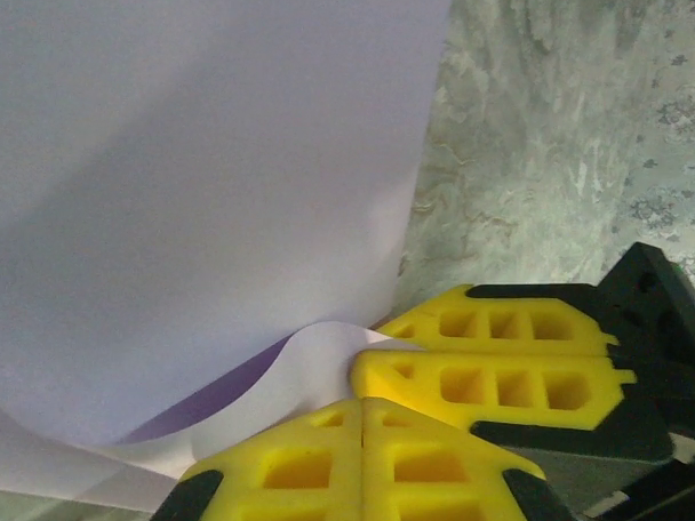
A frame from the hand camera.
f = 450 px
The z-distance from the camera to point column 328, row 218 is 4.1 inches.
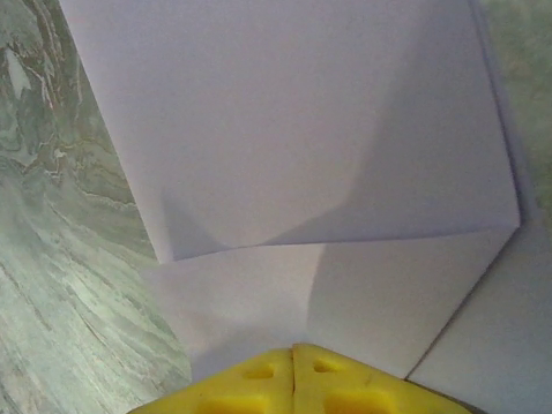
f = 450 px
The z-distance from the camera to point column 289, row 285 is 3.5 inches.
